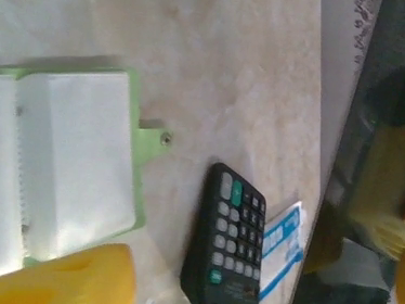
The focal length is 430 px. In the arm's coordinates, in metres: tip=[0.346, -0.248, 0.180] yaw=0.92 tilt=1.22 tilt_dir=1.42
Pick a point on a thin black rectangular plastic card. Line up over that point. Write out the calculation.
Thin black rectangular plastic card: pixel (382, 163)
Spot straight below the gripper: (265, 268)
Gap right in the image ≈ 0.007 m
Gap up in the image ≈ 0.023 m
Image right, in the arm's axes = (cos(yaw), sin(yaw)) = (cos(0.92), sin(0.92)) = (0.606, 0.796)
Image up, in the arm's axes = (-sin(yaw), cos(yaw)) = (-0.796, 0.606)
Move = gap right × image right + gap up × image up = 0.007 × (0.606, 0.796) + 0.023 × (-0.796, 0.606) = (-0.014, 0.020) m
New position = tip + move = (0.346, -0.248) + (-0.014, 0.020) = (0.332, -0.228) m
Distance to move = √((-0.014)² + 0.020²) = 0.024 m
Lined up already (within 0.02 m)? 0.024 ≥ 0.02, so no
